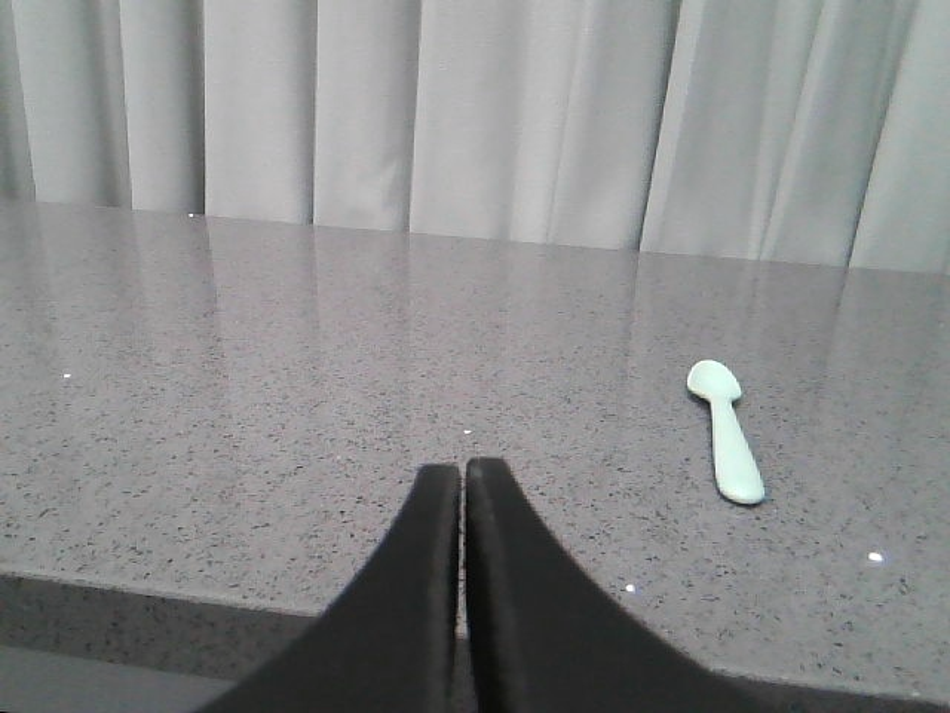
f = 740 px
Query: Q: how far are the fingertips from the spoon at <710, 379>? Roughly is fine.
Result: 39 cm.
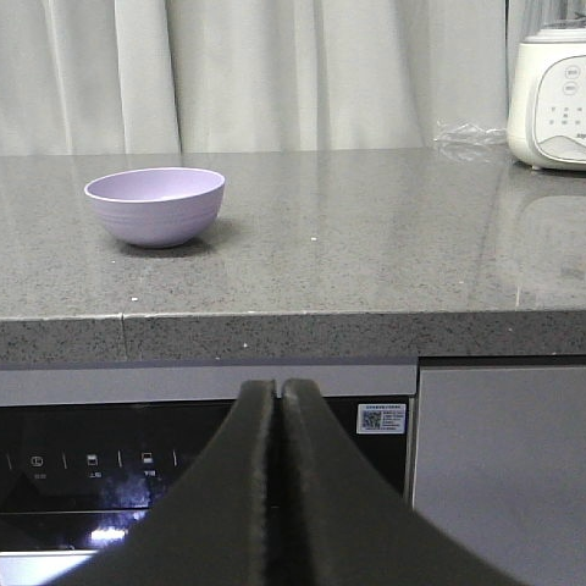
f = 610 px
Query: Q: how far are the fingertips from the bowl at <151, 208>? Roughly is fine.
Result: 43 cm.
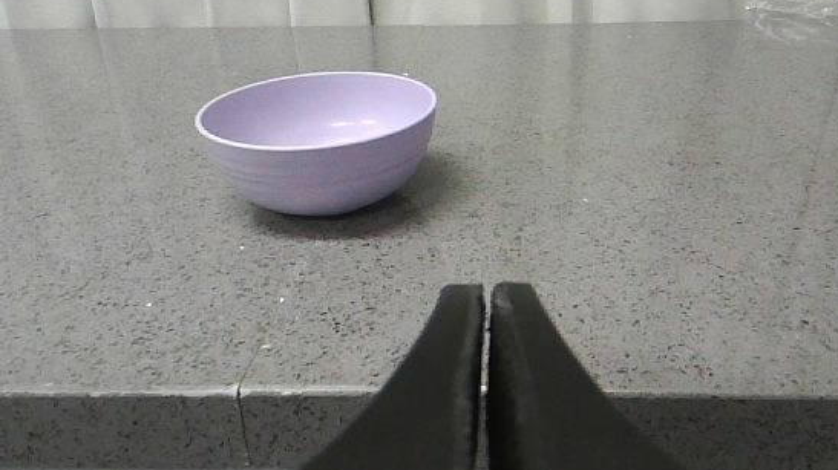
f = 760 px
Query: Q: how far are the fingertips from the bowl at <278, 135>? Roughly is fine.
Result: 38 cm.
